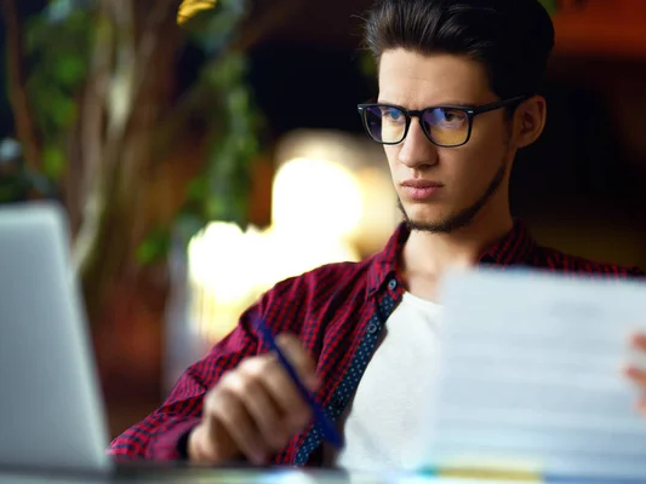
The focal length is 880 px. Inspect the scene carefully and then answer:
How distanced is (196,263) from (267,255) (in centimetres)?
37

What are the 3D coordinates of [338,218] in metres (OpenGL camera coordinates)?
(0.09, 0.14, -5.18)

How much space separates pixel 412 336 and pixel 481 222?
0.22 metres

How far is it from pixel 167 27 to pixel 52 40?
1.44ft

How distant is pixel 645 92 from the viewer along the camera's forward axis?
5.00 metres

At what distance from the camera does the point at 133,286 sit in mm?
3348

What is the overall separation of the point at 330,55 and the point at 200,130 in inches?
36.8

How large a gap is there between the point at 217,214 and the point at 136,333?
3.04 metres

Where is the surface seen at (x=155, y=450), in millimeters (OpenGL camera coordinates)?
(-207, -259, -1091)

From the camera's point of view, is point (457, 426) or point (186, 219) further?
point (186, 219)

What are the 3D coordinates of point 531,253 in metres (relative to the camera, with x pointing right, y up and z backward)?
(0.33, -0.02, -1.38)

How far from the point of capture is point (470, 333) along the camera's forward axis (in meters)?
0.70

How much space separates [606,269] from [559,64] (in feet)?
11.6

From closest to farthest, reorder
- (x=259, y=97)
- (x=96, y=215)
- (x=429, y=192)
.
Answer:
(x=429, y=192), (x=96, y=215), (x=259, y=97)

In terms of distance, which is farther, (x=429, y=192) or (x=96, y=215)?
(x=96, y=215)

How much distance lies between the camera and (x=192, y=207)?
270 centimetres

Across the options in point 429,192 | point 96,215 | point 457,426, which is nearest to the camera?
point 457,426

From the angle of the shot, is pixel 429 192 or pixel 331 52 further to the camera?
pixel 331 52

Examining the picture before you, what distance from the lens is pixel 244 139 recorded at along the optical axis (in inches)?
101

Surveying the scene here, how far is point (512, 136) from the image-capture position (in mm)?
1357

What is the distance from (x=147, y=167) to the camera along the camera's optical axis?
2550 millimetres

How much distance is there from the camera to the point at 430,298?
1330 millimetres

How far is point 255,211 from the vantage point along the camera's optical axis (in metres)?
5.08
